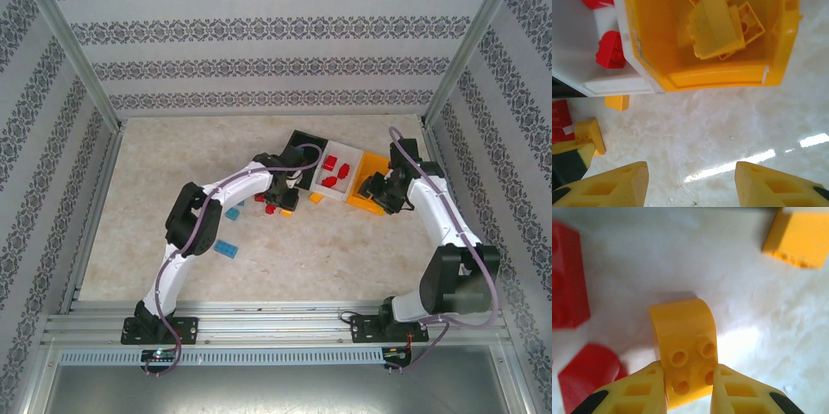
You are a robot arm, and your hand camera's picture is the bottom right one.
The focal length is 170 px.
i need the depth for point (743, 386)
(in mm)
71
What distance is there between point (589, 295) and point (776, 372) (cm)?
14.0
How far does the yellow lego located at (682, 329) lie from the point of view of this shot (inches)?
3.3
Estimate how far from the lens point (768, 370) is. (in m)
0.128
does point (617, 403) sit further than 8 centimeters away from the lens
no
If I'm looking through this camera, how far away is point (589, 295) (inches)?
3.7
